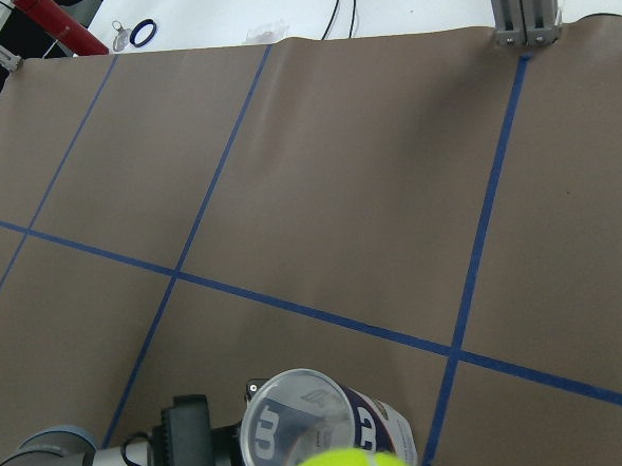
Question: Which of these is closer to the viewer: the spot at pixel (511, 95) or the spot at pixel (102, 373)? Tell me briefly.
Answer: It's the spot at pixel (511, 95).

Question: Give me the difference in range between the spot at pixel (124, 287) and the spot at pixel (549, 267), the first being farther. Tell me briefly.
Answer: The gap is 10.3 in.

Question: the spot at pixel (198, 24) vs the spot at pixel (218, 314), which is further away
Tell me briefly.
Answer: The spot at pixel (198, 24) is the farther one.

Question: What's the distance from my viewpoint to the spot at pixel (48, 129)? Tell me briefly.
Answer: I'd say 39.9 in.

Question: Q: distance between the spot at pixel (218, 314) and the spot at pixel (48, 129)? Tell me briefly.
Answer: Straight line: 25.8 in.

Question: I'm wondering how far the spot at pixel (102, 373) is from the spot at pixel (124, 287). Tell me briefly.
Answer: About 5.0 in apart.

Question: Can you estimate how far the spot at pixel (511, 95) is from the spot at pixel (549, 267)? Tell me briefly.
Answer: ~8.3 in

